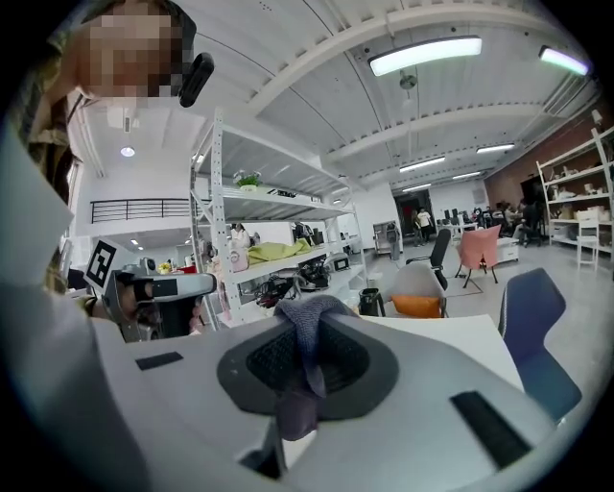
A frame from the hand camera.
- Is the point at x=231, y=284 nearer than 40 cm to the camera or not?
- No
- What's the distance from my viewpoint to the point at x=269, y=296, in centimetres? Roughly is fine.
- 102 cm, roughly.
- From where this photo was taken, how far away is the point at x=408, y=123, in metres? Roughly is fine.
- I'd estimate 1.89 m.
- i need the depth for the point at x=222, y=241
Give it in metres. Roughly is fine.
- Estimated at 0.60 m.
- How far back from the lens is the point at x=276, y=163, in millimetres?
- About 1205 mm from the camera.
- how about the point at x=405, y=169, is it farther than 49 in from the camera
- Yes
